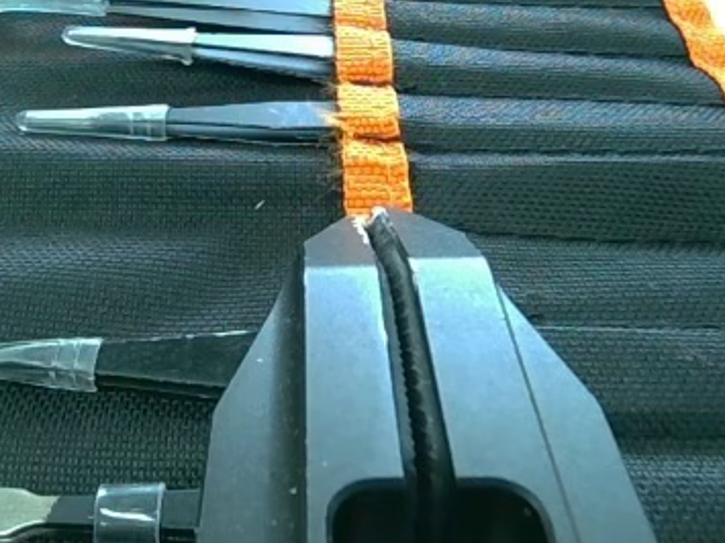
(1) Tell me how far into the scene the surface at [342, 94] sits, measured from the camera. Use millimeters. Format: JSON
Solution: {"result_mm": 141}
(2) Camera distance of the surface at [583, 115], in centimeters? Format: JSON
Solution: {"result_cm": 14.4}
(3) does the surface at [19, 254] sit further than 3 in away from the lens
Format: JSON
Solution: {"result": true}
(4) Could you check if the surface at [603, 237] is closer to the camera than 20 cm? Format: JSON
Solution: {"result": true}
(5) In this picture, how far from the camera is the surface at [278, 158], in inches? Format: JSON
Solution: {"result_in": 5.2}
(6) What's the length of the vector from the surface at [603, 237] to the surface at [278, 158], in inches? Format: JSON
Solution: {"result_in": 2.1}
